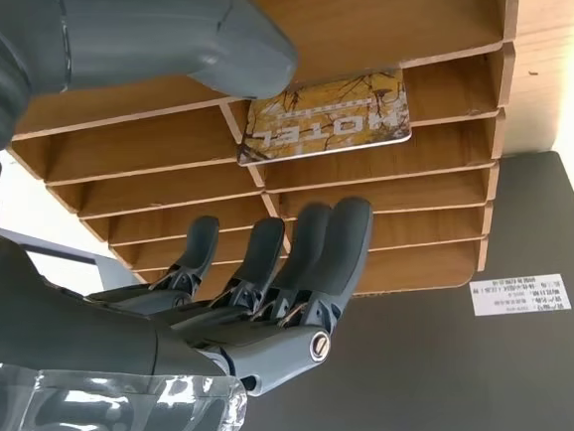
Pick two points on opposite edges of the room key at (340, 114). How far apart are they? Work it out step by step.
True size ≈ 5.1 cm
Opposite edges: (244, 129), (407, 104)
Size in the image = √((407 − 244)² + (129 − 104)²) = 165 px
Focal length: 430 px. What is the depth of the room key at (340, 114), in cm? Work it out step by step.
Depth = focal length × true size / size in the image = 430 × 5.1 / 165 = 13.3 cm
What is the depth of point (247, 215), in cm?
21.3
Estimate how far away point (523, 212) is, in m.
0.334
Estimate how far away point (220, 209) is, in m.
0.217
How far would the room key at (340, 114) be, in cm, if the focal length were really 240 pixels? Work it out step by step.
Depth = focal length × true size / size in the image = 240 × 5.1 / 165 = 7.4 cm
